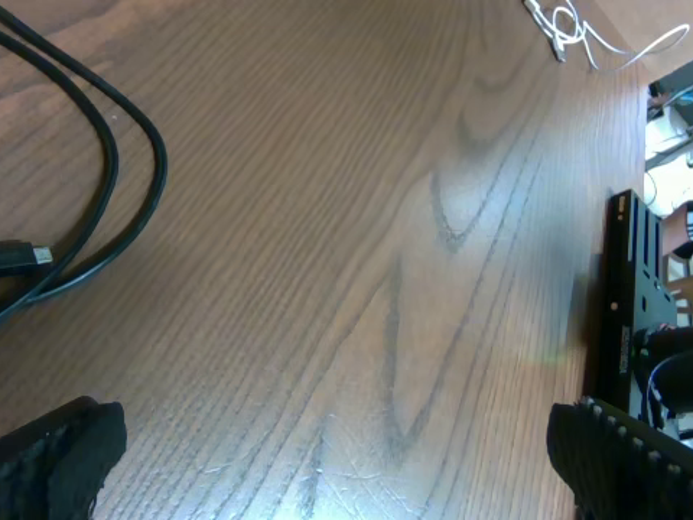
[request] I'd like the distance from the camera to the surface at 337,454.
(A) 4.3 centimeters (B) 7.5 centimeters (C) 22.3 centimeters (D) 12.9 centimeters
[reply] (C)
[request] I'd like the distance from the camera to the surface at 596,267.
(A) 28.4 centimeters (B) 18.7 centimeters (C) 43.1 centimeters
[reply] (C)
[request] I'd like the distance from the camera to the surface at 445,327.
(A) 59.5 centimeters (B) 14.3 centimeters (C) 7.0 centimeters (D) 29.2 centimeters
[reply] (D)
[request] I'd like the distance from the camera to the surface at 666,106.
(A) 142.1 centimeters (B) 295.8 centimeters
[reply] (B)
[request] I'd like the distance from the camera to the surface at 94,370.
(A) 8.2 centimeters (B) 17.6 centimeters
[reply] (B)
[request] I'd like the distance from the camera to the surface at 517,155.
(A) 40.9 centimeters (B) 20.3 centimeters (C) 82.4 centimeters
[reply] (A)
